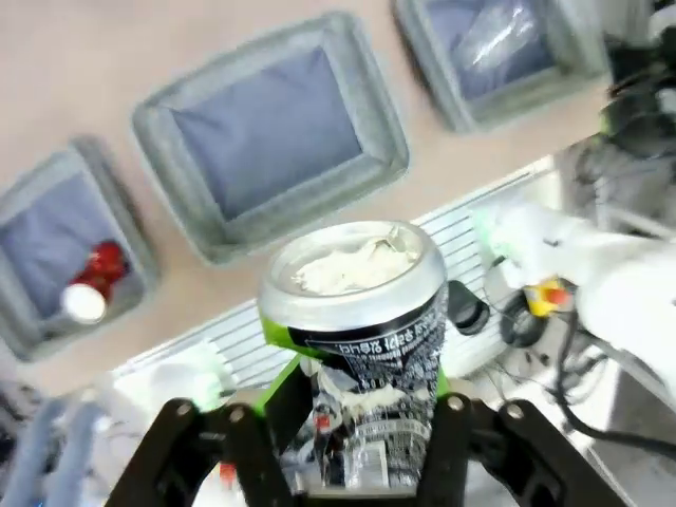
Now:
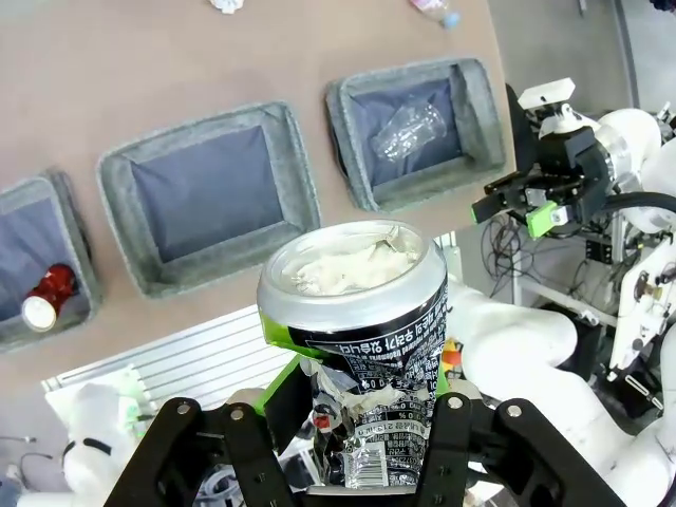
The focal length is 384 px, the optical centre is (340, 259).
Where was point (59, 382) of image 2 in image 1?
[131, 367]
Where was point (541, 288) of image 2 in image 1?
[627, 215]
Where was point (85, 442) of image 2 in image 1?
hidden
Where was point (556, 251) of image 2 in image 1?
[640, 175]
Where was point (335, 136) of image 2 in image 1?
[411, 49]
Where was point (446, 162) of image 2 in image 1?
[539, 72]
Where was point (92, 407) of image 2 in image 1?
[165, 390]
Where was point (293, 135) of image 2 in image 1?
[363, 49]
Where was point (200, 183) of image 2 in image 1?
[258, 122]
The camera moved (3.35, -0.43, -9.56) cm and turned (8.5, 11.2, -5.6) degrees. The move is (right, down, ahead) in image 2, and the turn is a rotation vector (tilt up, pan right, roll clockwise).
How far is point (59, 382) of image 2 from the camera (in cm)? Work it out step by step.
In image 1: (131, 367)
Lens distortion: too large to triangulate
Depth by eye ≈ 64.7 cm
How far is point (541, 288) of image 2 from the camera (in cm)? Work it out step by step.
In image 1: (627, 215)
Lens distortion: too large to triangulate
Depth by eye ≈ 202.5 cm
